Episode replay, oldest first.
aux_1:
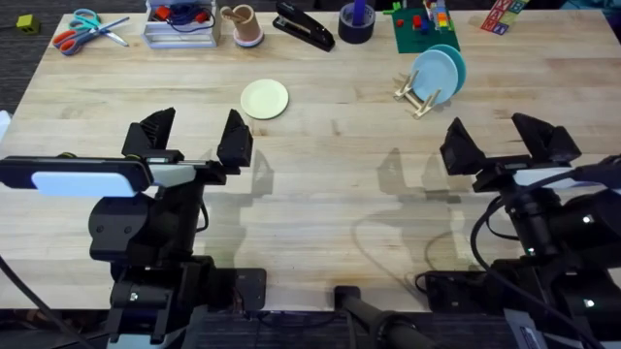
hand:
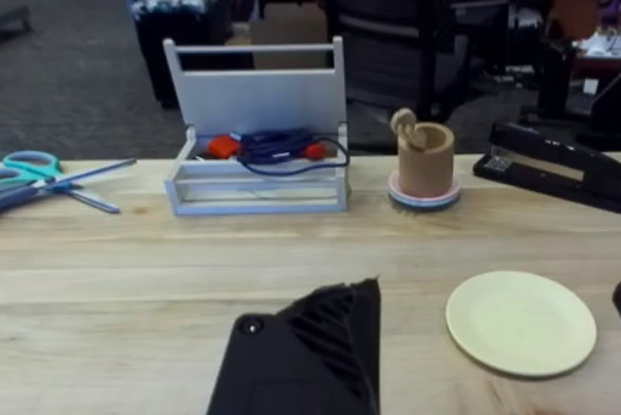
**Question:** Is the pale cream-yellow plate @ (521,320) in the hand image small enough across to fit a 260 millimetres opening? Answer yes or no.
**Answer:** yes

